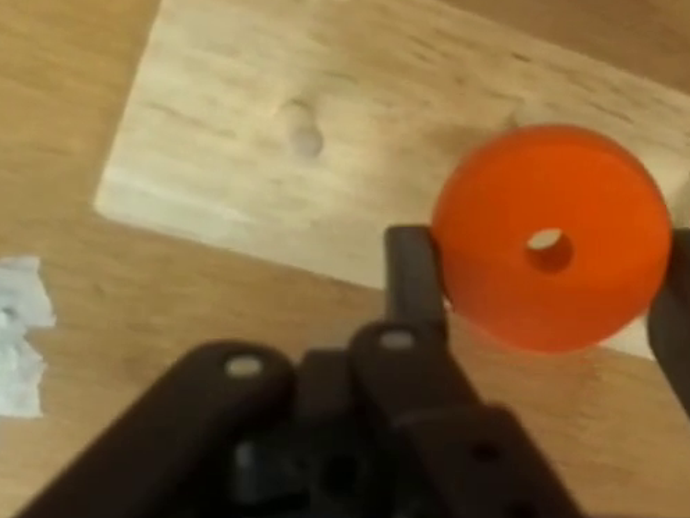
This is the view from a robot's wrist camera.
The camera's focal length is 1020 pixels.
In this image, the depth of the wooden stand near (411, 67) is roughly eighteen centimetres.
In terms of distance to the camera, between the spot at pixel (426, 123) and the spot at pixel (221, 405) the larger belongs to the spot at pixel (426, 123).
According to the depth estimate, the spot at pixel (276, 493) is twelve centimetres from the camera.
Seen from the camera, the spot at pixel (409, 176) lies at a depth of nineteen centimetres.
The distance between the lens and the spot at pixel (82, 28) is seventeen centimetres.
